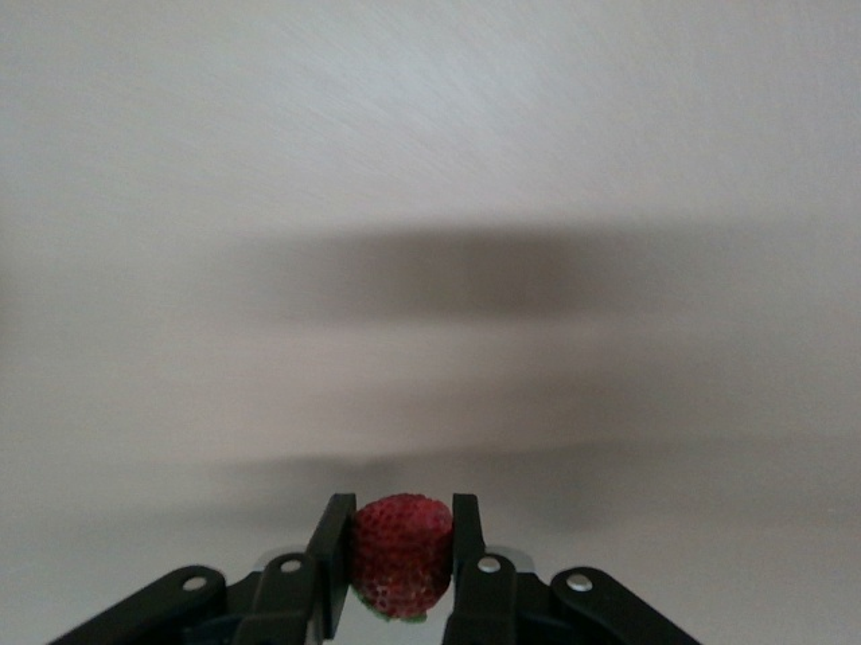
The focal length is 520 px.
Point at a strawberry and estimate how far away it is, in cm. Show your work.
Location: (401, 531)
Edge pixels: (398, 616), (403, 493)
Apparent span = √((403 − 398)² + (616 − 493)²) = 123 px
True span ≈ 3.2 cm
Distance from the camera = focal length × true span ÷ apparent span = 520 × 3.2 ÷ 123 = 13.5 cm
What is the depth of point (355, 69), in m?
0.147
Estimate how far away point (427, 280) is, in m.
0.162
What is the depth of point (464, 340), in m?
0.166
